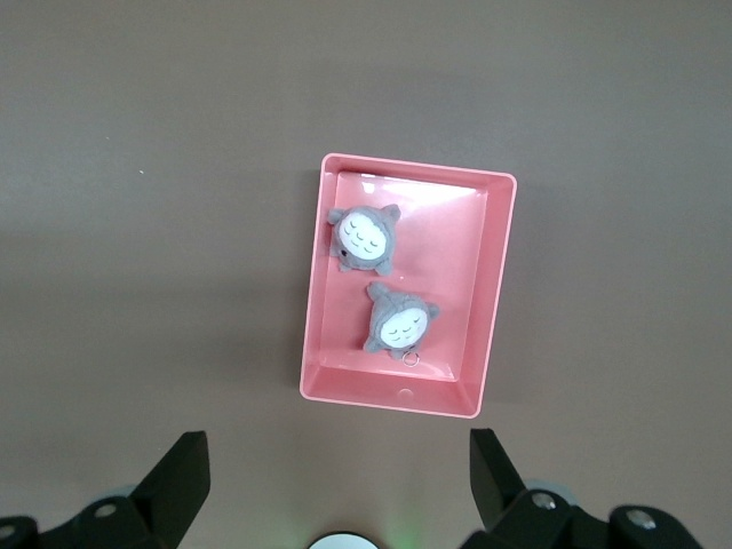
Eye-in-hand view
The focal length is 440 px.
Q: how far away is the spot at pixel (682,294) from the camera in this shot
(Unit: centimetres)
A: I'd estimate 65 centimetres.
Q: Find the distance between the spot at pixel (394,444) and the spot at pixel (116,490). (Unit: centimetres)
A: The distance is about 47 centimetres.
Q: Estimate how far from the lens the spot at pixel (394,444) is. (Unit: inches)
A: The spot at pixel (394,444) sits about 27 inches away.
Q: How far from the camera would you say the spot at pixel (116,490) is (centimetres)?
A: Estimated at 72 centimetres.
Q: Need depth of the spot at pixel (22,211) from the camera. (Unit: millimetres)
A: Approximately 662 millimetres.
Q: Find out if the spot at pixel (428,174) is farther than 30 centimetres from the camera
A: yes
